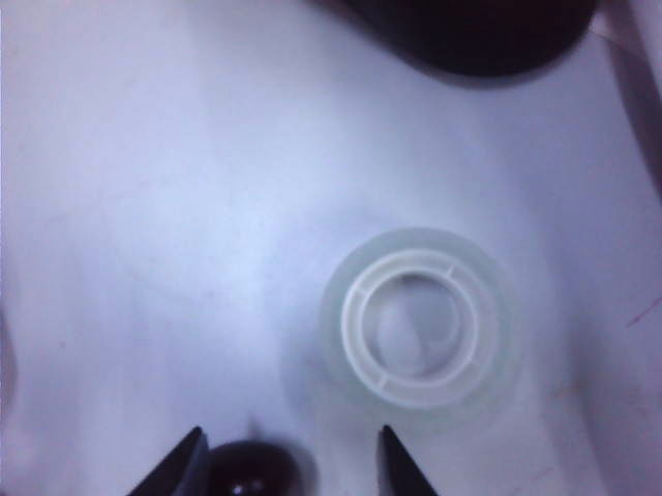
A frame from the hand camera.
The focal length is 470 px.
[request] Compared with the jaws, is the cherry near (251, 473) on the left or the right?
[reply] left
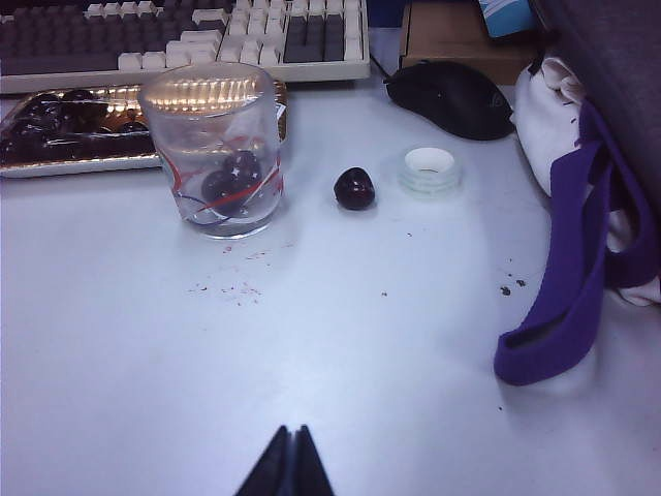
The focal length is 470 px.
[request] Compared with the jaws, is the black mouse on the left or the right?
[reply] right
